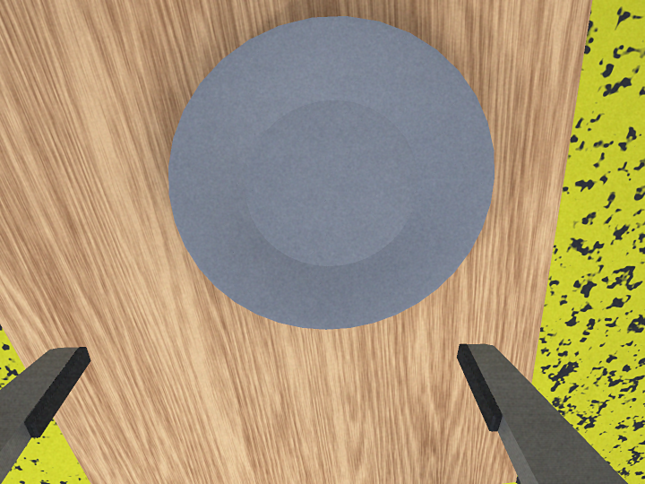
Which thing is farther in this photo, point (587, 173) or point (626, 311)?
point (626, 311)

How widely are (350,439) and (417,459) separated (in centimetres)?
6.7

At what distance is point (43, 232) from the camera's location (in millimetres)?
249

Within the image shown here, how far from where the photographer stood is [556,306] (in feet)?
0.977

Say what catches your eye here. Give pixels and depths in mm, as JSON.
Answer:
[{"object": "plate", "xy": [331, 172], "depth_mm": 239}]

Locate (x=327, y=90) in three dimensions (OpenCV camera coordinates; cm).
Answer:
(0.3, -7.9, 21.7)

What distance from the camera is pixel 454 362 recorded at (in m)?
0.315

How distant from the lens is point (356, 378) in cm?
31.6

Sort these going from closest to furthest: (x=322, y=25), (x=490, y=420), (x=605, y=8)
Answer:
(x=490, y=420)
(x=322, y=25)
(x=605, y=8)

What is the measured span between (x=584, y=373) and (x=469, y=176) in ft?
0.694

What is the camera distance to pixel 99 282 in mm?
267

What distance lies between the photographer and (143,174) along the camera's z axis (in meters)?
0.237

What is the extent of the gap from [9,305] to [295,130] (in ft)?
0.721

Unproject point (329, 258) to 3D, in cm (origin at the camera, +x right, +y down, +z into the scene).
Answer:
(0.4, 1.1, 26.4)

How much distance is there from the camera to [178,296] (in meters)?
0.275

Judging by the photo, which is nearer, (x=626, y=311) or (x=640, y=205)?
(x=640, y=205)

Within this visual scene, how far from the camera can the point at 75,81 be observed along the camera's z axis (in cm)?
21.4
